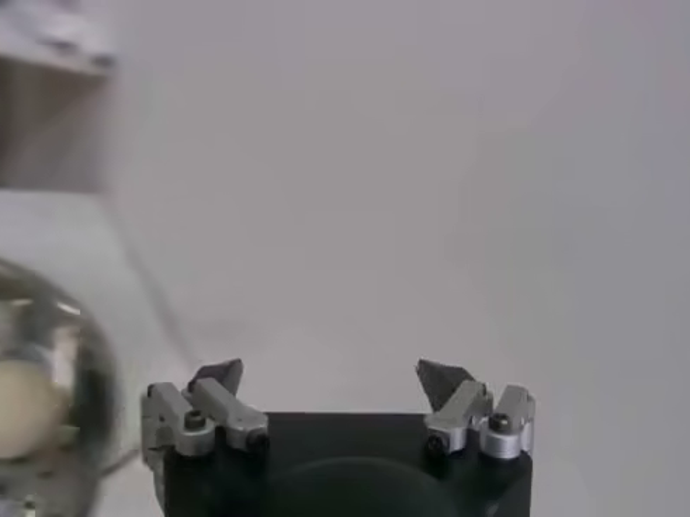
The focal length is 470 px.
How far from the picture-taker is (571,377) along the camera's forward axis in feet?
1.070

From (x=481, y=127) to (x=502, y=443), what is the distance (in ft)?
0.878

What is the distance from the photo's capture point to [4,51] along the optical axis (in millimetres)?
680

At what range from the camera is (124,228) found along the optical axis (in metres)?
0.788

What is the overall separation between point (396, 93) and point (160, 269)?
487mm

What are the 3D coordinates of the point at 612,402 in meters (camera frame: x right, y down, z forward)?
(0.171, 0.092, 0.309)

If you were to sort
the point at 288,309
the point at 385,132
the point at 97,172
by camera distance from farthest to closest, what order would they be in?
the point at 97,172 → the point at 288,309 → the point at 385,132

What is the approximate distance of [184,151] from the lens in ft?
2.155

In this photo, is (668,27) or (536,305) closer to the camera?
(668,27)

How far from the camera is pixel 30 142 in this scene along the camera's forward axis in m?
1.115

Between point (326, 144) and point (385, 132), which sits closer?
point (385, 132)

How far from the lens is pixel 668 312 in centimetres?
28.9

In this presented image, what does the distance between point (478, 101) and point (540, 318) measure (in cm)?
16.5

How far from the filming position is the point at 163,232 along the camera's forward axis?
0.712 metres

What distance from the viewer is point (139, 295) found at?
27.23 inches

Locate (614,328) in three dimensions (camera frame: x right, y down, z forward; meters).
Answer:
(0.171, 0.044, 0.307)

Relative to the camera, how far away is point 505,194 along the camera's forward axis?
350 millimetres

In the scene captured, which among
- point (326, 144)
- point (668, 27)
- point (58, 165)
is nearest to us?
point (668, 27)

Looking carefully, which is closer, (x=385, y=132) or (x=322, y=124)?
(x=385, y=132)

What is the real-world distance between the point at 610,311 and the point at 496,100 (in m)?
0.165

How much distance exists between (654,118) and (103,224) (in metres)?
0.770

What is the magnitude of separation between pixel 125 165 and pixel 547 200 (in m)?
0.702

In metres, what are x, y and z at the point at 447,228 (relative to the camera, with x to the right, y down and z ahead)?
(0.082, -0.024, 0.383)
